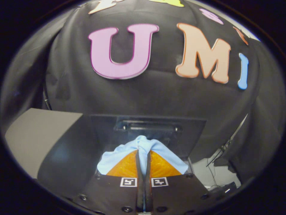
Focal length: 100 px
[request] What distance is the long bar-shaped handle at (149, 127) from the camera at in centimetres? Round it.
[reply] 26
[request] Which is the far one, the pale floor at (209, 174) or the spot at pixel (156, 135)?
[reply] pale floor at (209, 174)
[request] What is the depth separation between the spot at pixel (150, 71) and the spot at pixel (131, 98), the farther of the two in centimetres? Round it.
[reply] 6
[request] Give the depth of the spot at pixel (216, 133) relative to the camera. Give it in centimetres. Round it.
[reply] 52
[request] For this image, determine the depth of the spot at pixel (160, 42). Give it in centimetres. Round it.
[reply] 31
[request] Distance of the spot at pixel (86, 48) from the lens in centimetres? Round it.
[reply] 32
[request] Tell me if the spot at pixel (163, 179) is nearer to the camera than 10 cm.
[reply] yes
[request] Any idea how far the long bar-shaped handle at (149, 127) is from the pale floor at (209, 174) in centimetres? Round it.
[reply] 118
